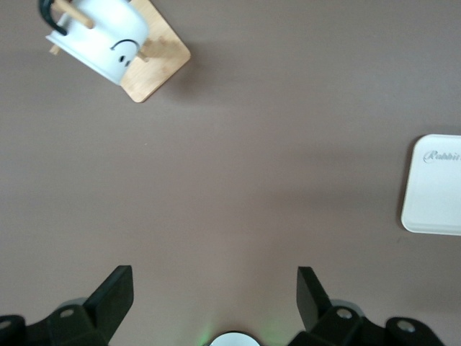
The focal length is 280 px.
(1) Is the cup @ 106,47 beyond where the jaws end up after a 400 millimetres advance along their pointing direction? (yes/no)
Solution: No.
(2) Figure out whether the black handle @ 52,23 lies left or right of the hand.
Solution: Left.
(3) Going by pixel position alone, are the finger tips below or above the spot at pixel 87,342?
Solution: Above.
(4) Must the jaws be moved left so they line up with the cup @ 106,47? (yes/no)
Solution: Yes.
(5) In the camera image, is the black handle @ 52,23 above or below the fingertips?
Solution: Above.
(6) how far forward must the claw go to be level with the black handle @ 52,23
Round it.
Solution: 0.16 metres.
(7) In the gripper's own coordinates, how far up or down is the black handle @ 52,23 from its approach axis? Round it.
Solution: 0.22 metres up.
